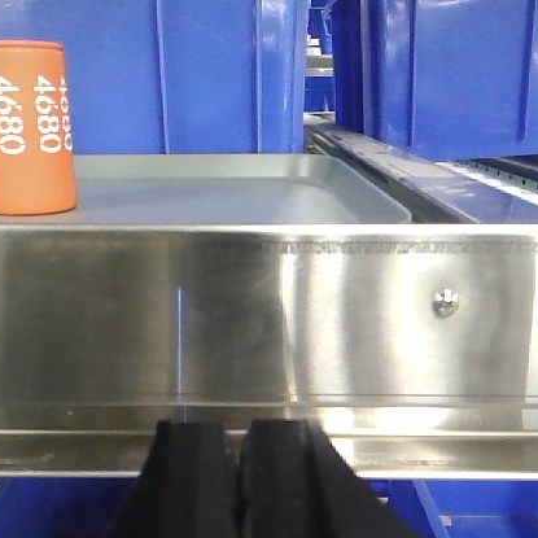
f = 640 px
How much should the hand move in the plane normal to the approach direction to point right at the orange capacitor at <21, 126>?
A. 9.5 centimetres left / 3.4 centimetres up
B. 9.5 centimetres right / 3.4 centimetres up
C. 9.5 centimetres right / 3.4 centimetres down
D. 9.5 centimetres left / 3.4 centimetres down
A.
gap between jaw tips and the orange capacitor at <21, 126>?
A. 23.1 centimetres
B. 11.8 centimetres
A.
